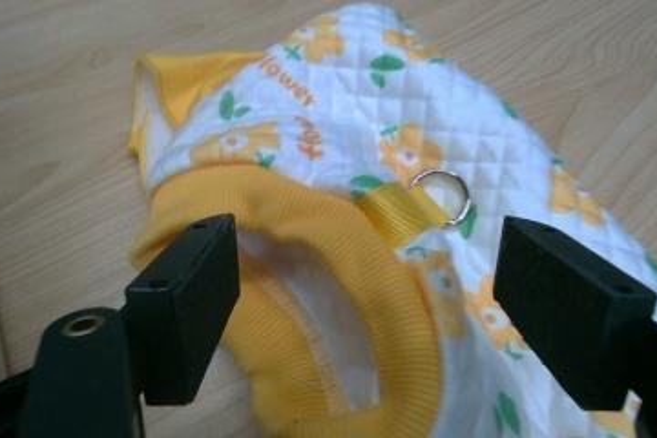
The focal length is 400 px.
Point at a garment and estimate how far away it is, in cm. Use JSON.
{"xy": [289, 134], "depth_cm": 13.5}
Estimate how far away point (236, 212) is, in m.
0.123
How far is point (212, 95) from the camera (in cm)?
15.7
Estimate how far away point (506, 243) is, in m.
0.095
